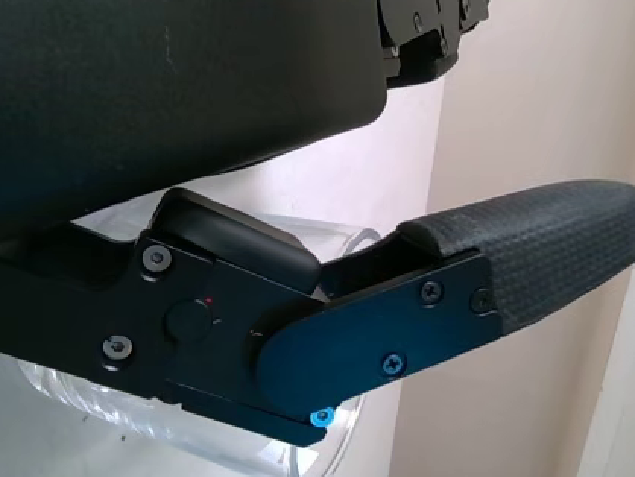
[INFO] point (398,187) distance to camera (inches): 18.0
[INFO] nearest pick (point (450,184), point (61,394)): point (61,394)
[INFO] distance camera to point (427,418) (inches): 31.8
